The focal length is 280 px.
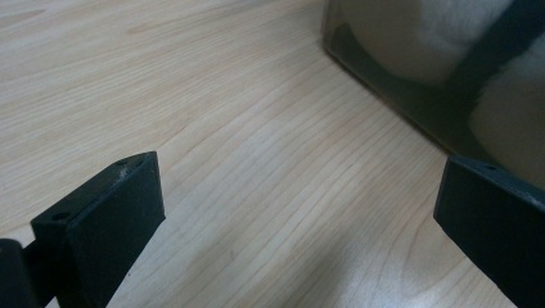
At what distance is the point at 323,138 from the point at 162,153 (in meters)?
0.088

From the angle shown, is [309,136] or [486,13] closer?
[486,13]

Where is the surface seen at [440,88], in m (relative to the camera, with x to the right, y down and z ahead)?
(0.087, -0.034, 0.143)

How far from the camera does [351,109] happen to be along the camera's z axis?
0.172 meters

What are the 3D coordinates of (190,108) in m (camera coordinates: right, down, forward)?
(-0.046, -0.026, 0.161)

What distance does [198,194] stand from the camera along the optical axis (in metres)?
0.135

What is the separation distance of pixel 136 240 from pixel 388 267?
10.7 centimetres

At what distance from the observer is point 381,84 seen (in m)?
0.171

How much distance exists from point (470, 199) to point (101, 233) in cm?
9.4

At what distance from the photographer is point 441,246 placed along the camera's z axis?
0.435ft

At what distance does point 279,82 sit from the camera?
0.179 metres

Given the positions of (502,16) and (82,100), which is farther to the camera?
(82,100)

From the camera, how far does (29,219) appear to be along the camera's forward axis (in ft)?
0.397

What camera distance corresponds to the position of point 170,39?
191 mm

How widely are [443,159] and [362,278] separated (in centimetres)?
8.7

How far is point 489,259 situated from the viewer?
0.072 m

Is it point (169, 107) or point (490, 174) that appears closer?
point (490, 174)

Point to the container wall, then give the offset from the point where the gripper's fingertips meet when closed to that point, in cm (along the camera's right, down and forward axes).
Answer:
(400, 97), offset (6.6, -4.0, 5.2)
